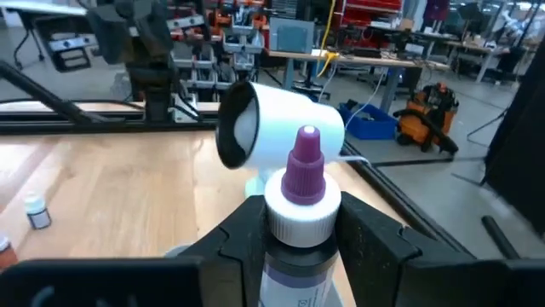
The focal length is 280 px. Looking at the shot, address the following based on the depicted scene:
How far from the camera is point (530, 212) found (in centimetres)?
182.8

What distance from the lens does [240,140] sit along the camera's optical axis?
0.361 m

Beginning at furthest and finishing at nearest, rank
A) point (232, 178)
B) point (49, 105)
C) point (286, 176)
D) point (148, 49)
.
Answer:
1. point (49, 105)
2. point (232, 178)
3. point (148, 49)
4. point (286, 176)

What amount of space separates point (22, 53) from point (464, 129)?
576.8 cm

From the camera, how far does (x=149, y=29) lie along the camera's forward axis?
315 mm

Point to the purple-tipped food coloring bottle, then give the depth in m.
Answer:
(300, 212), 0.091 m

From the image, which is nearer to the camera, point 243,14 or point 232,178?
point 232,178

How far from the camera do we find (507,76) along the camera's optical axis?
194.96 inches

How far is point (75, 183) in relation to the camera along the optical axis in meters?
0.415

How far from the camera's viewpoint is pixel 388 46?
3385 millimetres

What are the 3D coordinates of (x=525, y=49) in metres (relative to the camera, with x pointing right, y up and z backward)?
(4.355, 1.831, -4.732)

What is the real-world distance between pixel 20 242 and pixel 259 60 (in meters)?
2.060

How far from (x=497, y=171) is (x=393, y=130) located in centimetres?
89.3

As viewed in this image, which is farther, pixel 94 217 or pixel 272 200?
pixel 94 217

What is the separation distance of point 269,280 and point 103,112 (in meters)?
0.630

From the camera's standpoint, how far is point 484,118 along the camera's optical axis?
380.2 cm

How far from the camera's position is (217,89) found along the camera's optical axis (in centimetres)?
212.6

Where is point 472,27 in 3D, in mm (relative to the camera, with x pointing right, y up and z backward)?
(3541, 2272, -4878)
